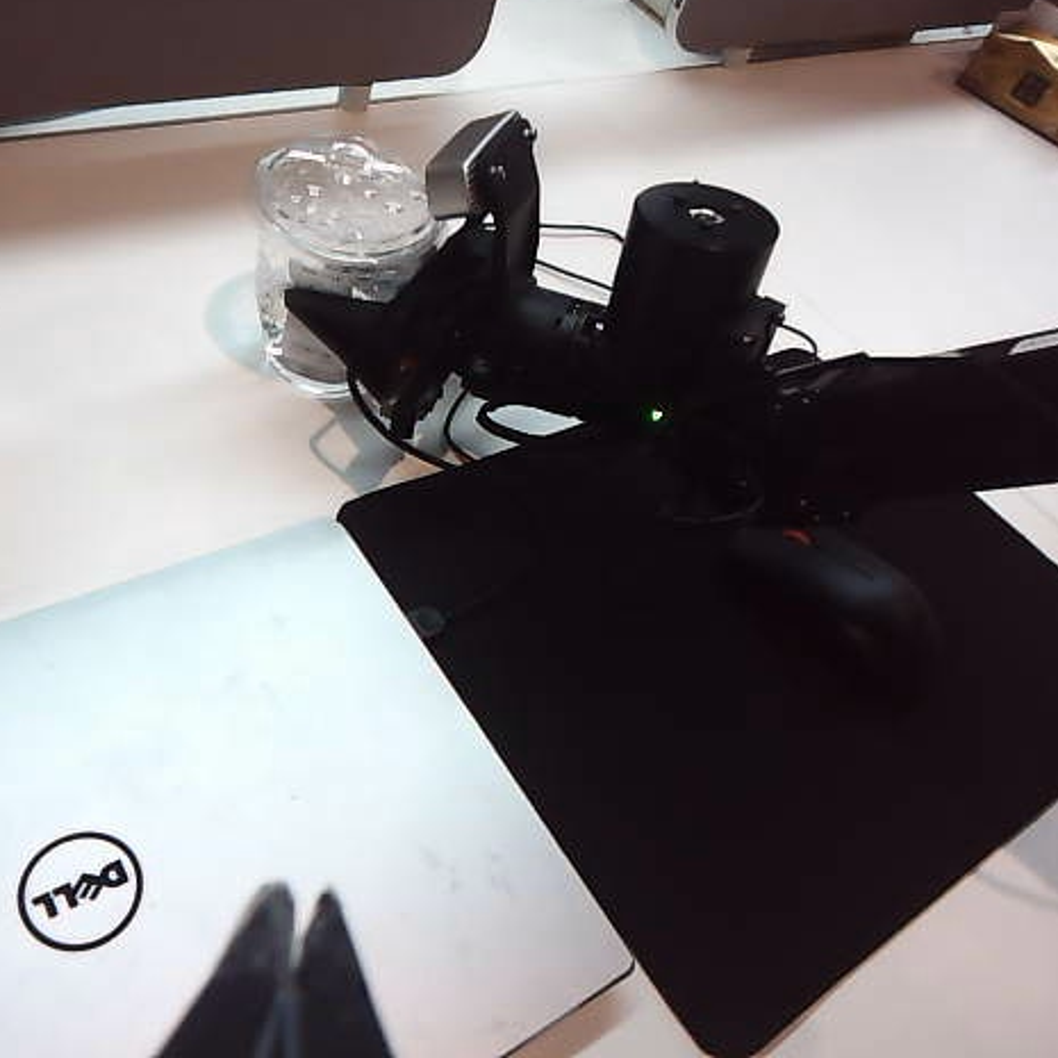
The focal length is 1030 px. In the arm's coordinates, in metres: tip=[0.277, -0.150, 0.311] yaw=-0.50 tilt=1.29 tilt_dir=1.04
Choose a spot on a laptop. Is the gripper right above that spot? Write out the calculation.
Laptop: pixel (110, 831)
Going straight down, the gripper lands: below the image
Gap right in the image ≈ -0.057 m
Gap up in the image ≈ 0.138 m
Image right, in the arm's axes = (cos(yaw), sin(yaw)) = (cos(-0.50), sin(-0.50)) = (0.878, -0.479)
Image up, in the arm's axes = (-sin(yaw), cos(yaw)) = (0.479, 0.878)
Move = gap right × image right + gap up × image up = -0.057 × (0.878, -0.479) + 0.138 × (0.479, 0.878) = (0.016, 0.148) m
Goal = tip + move = (0.277, -0.150) + (0.016, 0.148) = (0.293, -0.002) m
Distance to move = √(0.016² + 0.148²) = 0.149 m
Lined up (within 0.02 m)? 0.149 ≥ 0.02, so no
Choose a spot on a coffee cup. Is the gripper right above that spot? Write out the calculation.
Coffee cup: pixel (326, 251)
Going straight down, the gripper lands: below the image
Gap right in the image ≈ -0.008 m
Gap up in the image ≈ 0.386 m
Image right, in the arm's axes = (cos(yaw), sin(yaw)) = (cos(-0.50), sin(-0.50)) = (0.878, -0.479)
Image up, in the arm's axes = (-sin(yaw), cos(yaw)) = (0.479, 0.878)
Move = gap right × image right + gap up × image up = -0.008 × (0.878, -0.479) + 0.386 × (0.479, 0.878) = (0.178, 0.343) m
Goal = tip + move = (0.277, -0.150) + (0.178, 0.343) = (0.455, 0.193) m
Distance to move = √(0.178² + 0.343²) = 0.386 m
Lined up (within 0.02 m)? 0.386 ≥ 0.02, so no
